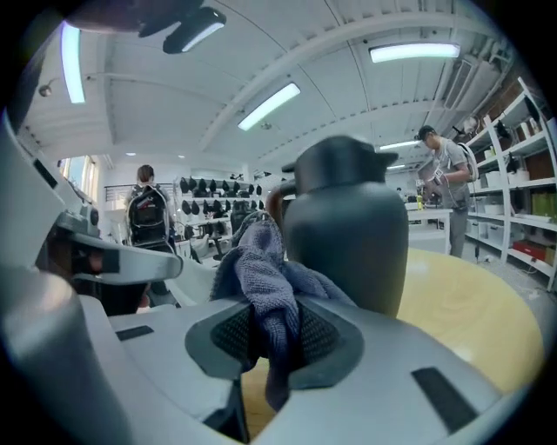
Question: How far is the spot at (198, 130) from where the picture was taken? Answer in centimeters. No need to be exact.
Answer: The spot at (198, 130) sits about 211 centimeters away.

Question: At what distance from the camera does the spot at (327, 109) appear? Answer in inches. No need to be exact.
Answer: The depth is 79 inches.

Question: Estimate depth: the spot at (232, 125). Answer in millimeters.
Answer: Its depth is about 2215 millimeters.

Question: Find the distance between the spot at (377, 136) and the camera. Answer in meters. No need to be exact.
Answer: 2.79 meters or so.

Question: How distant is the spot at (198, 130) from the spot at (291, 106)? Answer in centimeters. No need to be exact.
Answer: That's roughly 190 centimeters.

